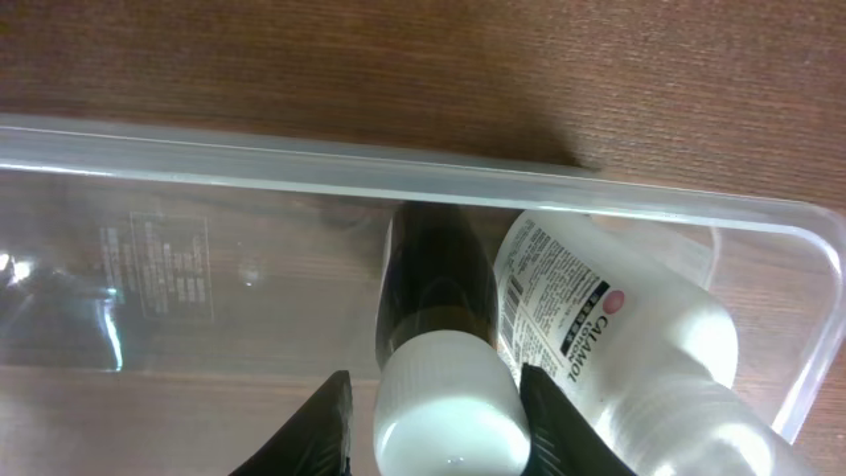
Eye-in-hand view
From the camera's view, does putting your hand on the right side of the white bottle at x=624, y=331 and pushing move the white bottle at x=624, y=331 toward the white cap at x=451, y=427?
yes

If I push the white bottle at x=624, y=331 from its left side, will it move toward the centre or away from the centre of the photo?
away from the centre

